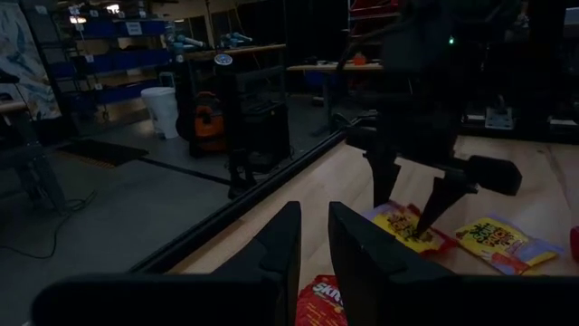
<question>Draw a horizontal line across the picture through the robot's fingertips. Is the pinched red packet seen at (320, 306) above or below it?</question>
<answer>Below.</answer>
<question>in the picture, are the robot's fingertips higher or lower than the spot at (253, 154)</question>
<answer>Lower.</answer>
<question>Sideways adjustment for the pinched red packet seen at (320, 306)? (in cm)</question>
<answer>1.6cm right.</answer>
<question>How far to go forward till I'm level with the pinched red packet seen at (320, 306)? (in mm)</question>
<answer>106mm.</answer>
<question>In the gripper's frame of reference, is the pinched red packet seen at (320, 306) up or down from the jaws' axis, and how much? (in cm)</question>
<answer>15.2cm down.</answer>
